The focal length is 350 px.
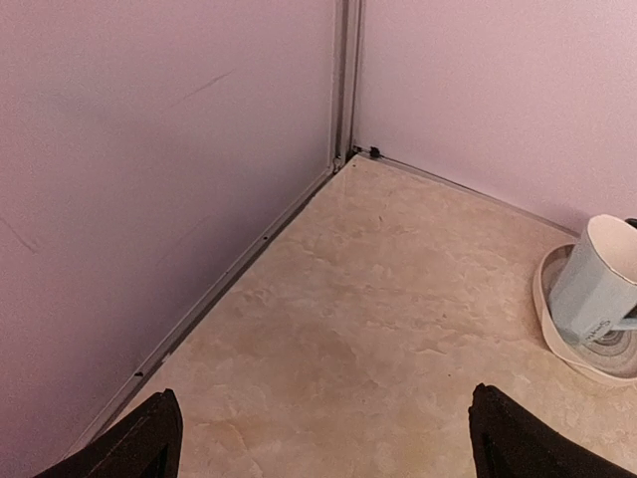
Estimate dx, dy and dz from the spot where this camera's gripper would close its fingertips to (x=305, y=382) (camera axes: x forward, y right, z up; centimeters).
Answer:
(17.8, -1.3, -6.6)

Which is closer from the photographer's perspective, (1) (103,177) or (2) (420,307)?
(1) (103,177)

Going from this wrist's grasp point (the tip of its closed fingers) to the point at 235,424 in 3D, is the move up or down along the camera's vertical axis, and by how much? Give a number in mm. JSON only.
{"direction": "down", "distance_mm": 93}

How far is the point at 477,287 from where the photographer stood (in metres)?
0.343

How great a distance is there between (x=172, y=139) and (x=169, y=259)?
0.113 meters

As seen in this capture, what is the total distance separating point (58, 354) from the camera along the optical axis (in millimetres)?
217

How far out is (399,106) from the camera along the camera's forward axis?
0.477 m

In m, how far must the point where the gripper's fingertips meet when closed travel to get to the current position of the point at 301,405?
0.183

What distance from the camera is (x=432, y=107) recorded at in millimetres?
451

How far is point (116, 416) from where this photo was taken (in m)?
0.258

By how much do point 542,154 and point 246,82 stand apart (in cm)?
38.5

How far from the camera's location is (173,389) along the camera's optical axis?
0.261 m

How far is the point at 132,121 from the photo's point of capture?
22.3 cm

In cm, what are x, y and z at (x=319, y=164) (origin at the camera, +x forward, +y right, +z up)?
(53.1, 0.1, 11.4)

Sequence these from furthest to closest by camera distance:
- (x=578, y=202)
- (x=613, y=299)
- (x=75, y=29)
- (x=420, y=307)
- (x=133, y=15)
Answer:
(x=578, y=202)
(x=420, y=307)
(x=613, y=299)
(x=133, y=15)
(x=75, y=29)

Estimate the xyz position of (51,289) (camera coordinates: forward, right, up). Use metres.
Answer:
(0.201, -0.194, -0.036)

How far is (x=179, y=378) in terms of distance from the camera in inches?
10.57

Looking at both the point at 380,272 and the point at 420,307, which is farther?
the point at 380,272

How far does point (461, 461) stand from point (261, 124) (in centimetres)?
37.4

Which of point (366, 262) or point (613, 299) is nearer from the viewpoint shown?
point (613, 299)

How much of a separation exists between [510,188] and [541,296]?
8.37 inches

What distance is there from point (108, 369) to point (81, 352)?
1.71 inches

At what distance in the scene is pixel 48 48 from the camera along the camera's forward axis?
0.140 metres

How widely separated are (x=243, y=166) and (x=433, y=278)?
0.233 meters

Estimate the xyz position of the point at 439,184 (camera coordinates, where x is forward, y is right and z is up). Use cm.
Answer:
(47.0, 16.8, 7.7)

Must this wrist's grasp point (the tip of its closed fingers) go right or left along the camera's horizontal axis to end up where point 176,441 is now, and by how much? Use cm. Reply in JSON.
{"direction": "left", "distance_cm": 4.6}

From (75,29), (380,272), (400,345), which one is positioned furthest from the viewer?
(380,272)
